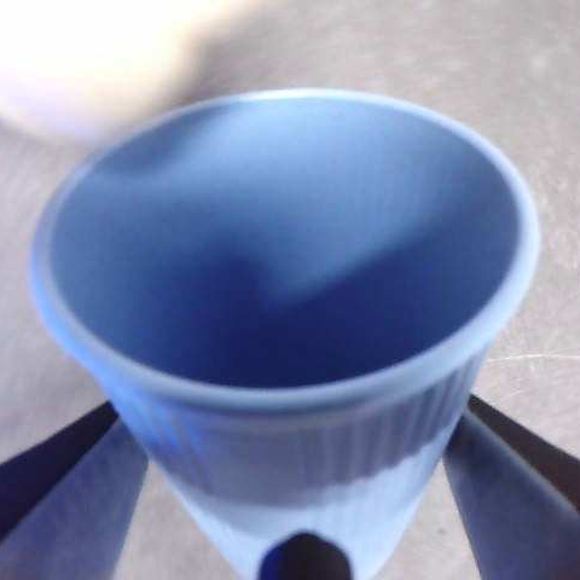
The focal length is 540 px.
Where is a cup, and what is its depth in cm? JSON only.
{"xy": [283, 274], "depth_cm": 13.6}
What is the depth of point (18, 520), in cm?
7.5
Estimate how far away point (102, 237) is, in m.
0.097
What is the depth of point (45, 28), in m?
0.185
